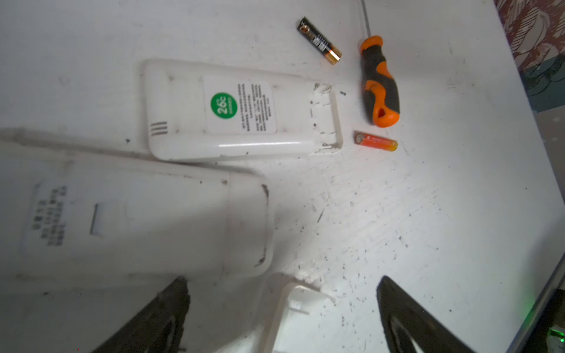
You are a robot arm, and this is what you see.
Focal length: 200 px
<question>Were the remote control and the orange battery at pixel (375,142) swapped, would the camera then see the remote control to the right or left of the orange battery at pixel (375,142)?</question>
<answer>right</answer>
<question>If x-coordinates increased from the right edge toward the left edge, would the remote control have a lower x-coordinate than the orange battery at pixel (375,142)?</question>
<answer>no</answer>
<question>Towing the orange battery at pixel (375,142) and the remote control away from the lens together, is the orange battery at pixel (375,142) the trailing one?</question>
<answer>no</answer>
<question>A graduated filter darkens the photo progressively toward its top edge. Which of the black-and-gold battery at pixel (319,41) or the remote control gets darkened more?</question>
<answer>the black-and-gold battery</answer>
